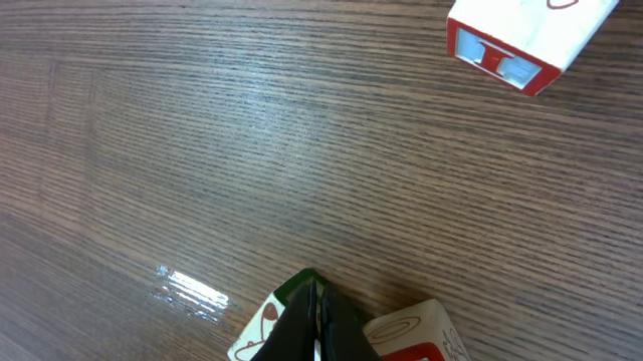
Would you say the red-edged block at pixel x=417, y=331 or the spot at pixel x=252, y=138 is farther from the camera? The spot at pixel x=252, y=138.
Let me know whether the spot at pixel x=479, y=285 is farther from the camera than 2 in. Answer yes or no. Yes.
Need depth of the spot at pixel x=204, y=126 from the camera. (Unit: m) 0.145 m.
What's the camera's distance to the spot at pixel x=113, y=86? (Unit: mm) 165 mm.
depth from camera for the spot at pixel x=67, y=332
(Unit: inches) 7.4 in.
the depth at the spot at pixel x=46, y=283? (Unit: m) 0.193 m.
